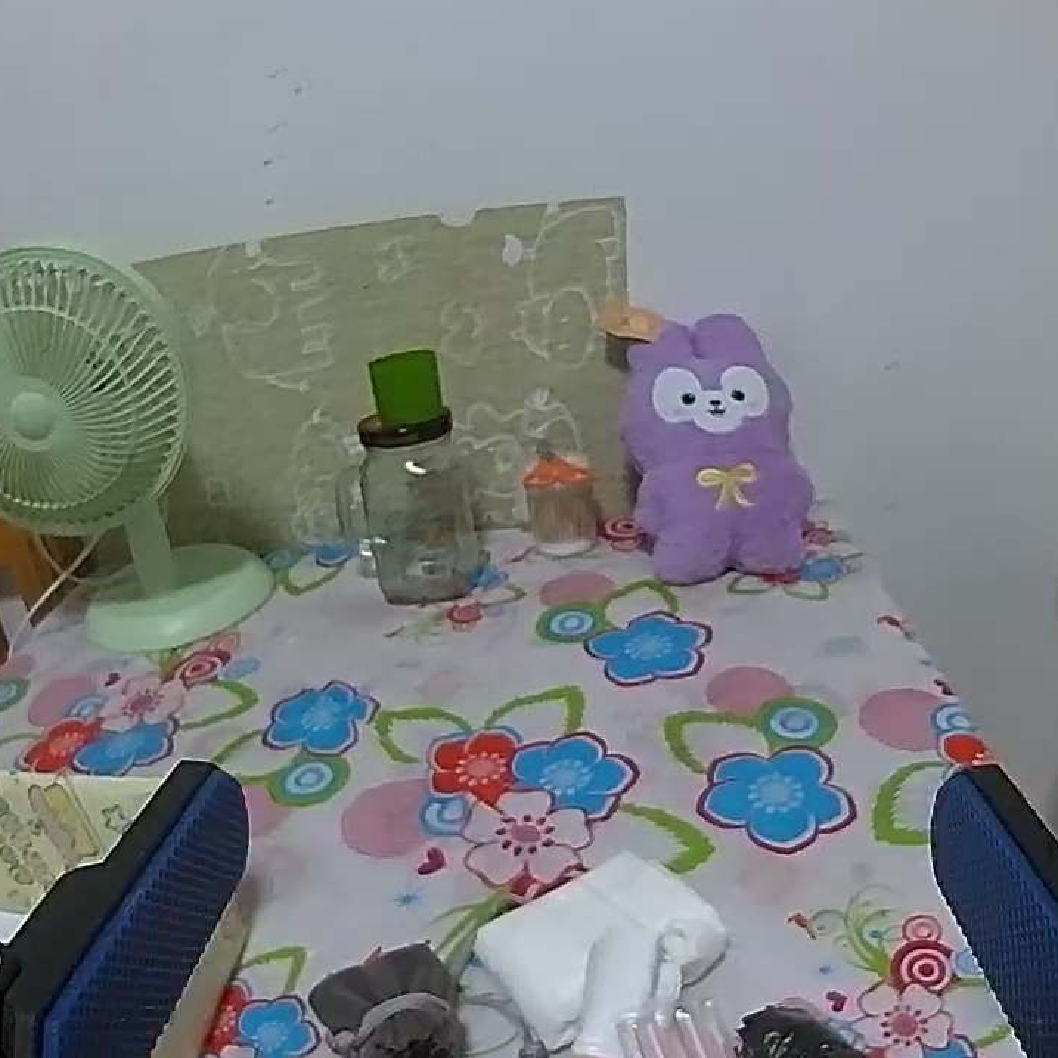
Operator: Taking x as the pixel column, increasing rightward, which object would argmin over x return: the purple plush or the green desk fan?
(A) the green desk fan
(B) the purple plush
Robot: A
Operator: Measuring horizontal pixel position from the image's left edge, is the purple plush farther from that edge than the green desk fan?
(A) no
(B) yes
Robot: B
